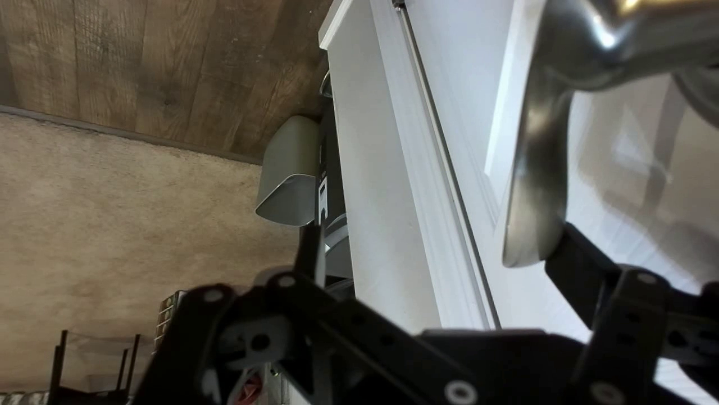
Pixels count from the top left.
[INFO] true distance the spot at (10, 381) to the grey bin @ (289, 157): 4.1 m
[INFO] distance from the spot at (210, 250) to the spot at (276, 106): 1.0 m
[INFO] the spot at (267, 228) distance from viewpoint: 1.9 m
[INFO] depth order the grey bin @ (289, 157) vs the spot at (210, 250) - farther: the spot at (210, 250)
[INFO] distance the spot at (92, 174) to the spot at (274, 66): 0.8 m
[INFO] the spot at (92, 174) distance to camera: 1.5 m
[INFO] deeper of the spot at (10, 222) and the spot at (10, 381): the spot at (10, 381)
[INFO] depth at the spot at (274, 66): 1.2 m
